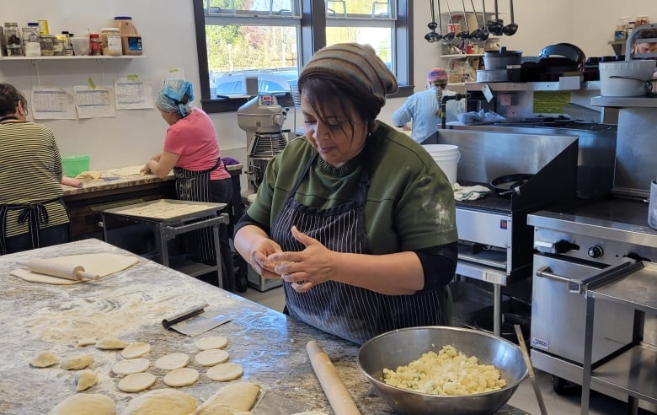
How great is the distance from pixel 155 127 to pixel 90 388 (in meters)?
3.57

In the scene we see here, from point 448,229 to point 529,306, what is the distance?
2423 mm

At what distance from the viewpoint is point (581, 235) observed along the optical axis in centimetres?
250

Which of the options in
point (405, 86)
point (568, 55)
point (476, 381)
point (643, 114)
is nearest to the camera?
point (476, 381)

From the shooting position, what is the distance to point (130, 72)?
430cm

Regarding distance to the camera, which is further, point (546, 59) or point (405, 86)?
point (405, 86)

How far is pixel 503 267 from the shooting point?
2850 millimetres

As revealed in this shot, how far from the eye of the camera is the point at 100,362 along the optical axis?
1.34 metres

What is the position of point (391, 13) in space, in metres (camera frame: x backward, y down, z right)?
(-6.18, -2.11, 0.69)

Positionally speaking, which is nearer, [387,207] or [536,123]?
[387,207]

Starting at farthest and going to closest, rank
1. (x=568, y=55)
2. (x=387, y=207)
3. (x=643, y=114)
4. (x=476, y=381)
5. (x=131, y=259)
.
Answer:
(x=568, y=55), (x=643, y=114), (x=131, y=259), (x=387, y=207), (x=476, y=381)

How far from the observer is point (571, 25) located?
8.24 meters

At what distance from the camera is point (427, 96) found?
4.52 metres

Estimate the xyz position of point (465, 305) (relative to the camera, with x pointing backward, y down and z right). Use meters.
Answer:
(-3.48, 0.60, 0.84)

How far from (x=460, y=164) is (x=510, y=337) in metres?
1.10

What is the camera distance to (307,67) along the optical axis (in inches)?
49.1

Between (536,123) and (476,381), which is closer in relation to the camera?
(476,381)

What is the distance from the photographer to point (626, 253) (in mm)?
2346

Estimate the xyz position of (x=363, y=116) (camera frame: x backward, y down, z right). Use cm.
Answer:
(-127, -20, 8)

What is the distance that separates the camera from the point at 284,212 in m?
1.46

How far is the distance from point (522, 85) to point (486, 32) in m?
0.39

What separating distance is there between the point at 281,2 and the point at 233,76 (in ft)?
2.85

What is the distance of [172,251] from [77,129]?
118cm
